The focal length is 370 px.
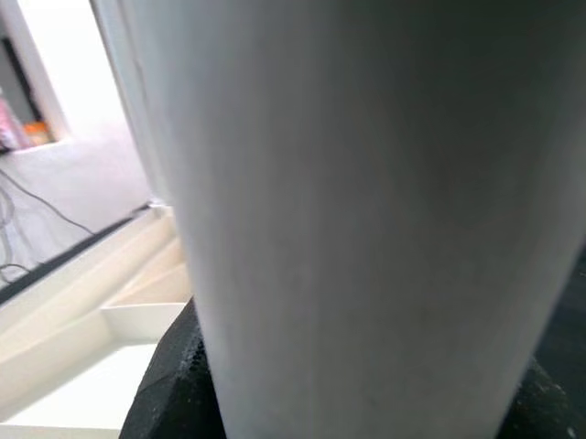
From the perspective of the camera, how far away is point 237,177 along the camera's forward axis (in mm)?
47

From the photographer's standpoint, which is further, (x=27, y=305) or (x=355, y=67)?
(x=27, y=305)

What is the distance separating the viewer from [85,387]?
29.2cm

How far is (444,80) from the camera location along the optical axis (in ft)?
0.13

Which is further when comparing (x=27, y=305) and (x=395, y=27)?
(x=27, y=305)

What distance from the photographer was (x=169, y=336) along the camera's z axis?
0.07m

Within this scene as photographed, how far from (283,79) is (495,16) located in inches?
0.86

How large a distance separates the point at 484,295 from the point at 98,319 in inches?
14.55

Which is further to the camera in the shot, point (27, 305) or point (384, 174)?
point (27, 305)

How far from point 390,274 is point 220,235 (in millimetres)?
23

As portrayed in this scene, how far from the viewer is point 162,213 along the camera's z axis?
1.923ft

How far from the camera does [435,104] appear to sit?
0.129ft

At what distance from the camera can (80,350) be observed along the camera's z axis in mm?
327

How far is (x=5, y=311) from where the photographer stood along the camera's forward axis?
14.51 inches

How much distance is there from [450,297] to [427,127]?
2.2 centimetres

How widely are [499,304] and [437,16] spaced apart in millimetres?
37

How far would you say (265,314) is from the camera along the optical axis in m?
0.05

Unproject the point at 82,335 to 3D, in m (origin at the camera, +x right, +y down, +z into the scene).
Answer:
(-0.190, 0.107, 0.333)

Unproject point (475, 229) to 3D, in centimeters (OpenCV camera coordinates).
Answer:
(2.2, 0.2, 4.5)

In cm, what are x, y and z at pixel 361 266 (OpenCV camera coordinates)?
(0.8, 0.6, 4.7)
